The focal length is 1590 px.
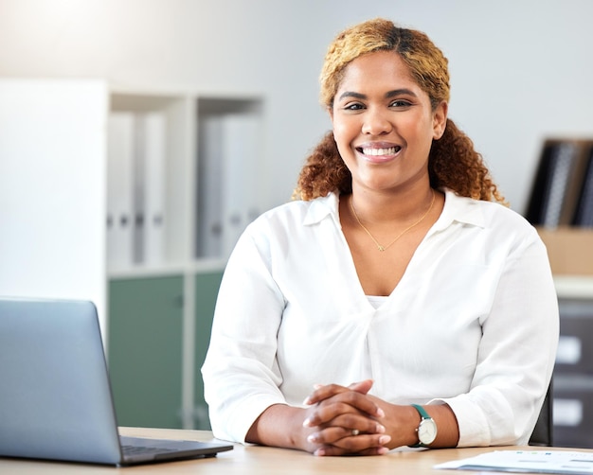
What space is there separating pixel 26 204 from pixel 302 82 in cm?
159

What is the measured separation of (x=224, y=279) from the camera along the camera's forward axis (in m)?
2.86

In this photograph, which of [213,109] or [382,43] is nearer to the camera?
[382,43]

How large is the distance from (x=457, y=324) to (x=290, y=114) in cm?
387

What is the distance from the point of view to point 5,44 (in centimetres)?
604

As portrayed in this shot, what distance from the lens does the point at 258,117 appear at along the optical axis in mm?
5961

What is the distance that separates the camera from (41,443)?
212 cm

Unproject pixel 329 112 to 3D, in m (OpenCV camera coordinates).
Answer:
(0.06, -0.24, 3.00)

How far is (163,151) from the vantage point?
5.51 m

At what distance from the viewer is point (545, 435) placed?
276 centimetres

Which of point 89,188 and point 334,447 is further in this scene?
point 89,188

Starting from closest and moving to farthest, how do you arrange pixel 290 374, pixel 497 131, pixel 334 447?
pixel 334 447 → pixel 290 374 → pixel 497 131

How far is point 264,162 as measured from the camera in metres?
5.97

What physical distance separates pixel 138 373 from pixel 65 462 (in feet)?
11.2

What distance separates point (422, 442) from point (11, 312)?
687 mm

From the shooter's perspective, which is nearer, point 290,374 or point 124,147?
point 290,374

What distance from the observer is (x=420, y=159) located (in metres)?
2.86

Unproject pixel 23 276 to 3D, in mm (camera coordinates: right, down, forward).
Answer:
(-910, 131, 5302)

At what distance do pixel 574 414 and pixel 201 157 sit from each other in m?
1.62

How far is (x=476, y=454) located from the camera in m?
2.35

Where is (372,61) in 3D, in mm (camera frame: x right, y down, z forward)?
(135, -310, 2811)

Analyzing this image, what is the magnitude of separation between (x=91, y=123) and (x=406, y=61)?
8.23 feet

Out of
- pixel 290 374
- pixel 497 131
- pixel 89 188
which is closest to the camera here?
pixel 290 374
